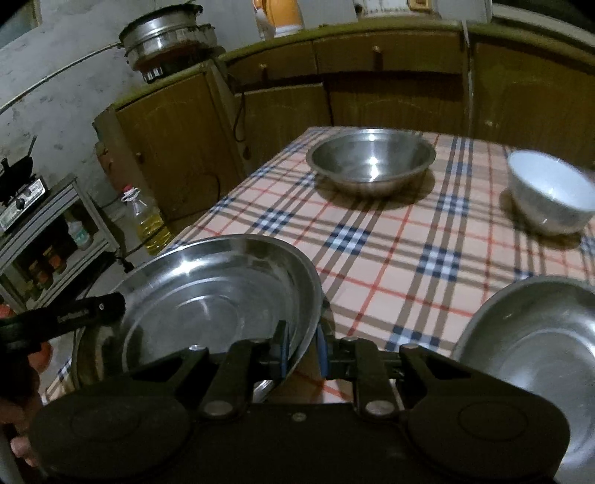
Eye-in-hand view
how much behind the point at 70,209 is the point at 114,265 About 227 millimeters.
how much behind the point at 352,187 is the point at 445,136 About 126 millimeters.
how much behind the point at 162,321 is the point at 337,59 About 339 millimeters.
